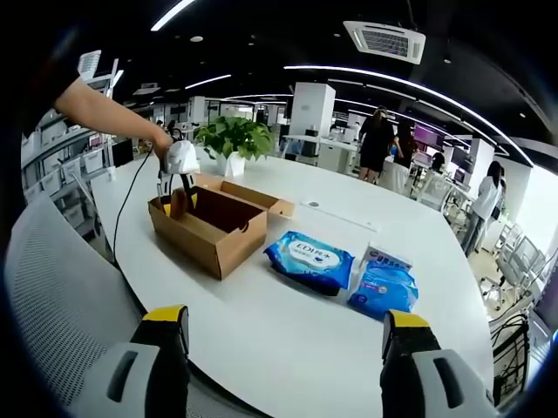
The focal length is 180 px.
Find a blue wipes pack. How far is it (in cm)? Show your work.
Location: (310, 261)
Edge pixels: (270, 246), (349, 278)
Apparent size = sqrt((349 - 270)**2 + (278 - 246)**2) = 85 px
True size ~ 16.8 cm
Distance from the camera = focal length * true size / apparent size = 180 * 16.8 / 85 = 35.6 cm
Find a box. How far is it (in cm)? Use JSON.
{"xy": [220, 231], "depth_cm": 46.5}
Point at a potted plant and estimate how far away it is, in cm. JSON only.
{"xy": [237, 139], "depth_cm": 73.7}
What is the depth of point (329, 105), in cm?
467.5
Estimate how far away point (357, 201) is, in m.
0.768
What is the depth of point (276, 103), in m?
5.136
